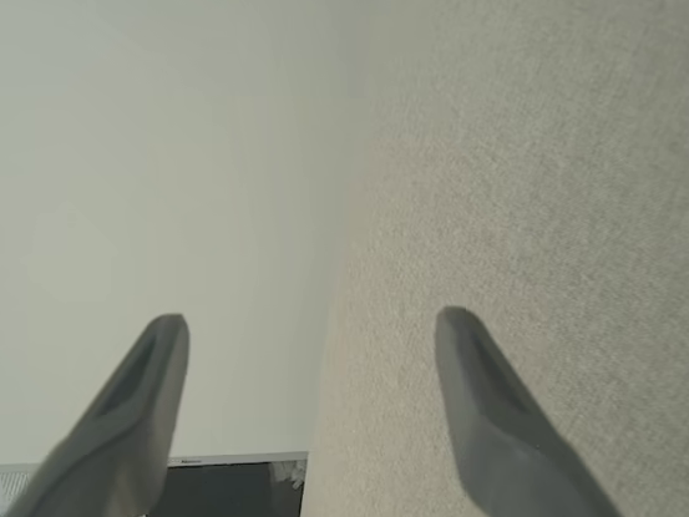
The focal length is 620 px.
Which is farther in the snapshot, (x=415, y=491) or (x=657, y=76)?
(x=415, y=491)

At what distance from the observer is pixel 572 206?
18.4 cm

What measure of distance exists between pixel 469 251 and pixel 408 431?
106 mm

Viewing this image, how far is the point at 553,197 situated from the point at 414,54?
0.14 metres

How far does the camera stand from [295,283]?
864 millimetres

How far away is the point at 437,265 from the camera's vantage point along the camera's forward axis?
0.27 m

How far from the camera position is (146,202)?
2.484ft

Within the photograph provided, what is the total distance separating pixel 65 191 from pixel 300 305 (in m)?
0.35

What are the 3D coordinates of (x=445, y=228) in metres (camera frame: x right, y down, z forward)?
(0.043, -0.013, 0.266)

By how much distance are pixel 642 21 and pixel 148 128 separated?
64.0 cm

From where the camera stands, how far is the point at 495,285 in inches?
8.89

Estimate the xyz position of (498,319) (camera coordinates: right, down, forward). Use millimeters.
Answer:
(54, 21, 222)

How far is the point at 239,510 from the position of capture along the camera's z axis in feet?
4.70

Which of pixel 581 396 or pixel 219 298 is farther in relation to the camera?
pixel 219 298

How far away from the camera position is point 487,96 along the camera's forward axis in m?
0.23

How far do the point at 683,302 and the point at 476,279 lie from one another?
0.10 meters

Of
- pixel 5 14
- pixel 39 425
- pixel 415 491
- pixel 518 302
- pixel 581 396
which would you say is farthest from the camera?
pixel 39 425

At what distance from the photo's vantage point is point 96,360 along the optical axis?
0.87 m

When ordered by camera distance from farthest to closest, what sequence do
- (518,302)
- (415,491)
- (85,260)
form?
1. (85,260)
2. (415,491)
3. (518,302)

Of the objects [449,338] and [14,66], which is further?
[14,66]

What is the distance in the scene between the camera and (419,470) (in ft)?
0.95

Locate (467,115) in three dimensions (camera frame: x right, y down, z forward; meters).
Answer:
(0.049, -0.058, 0.249)

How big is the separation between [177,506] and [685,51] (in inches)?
57.25
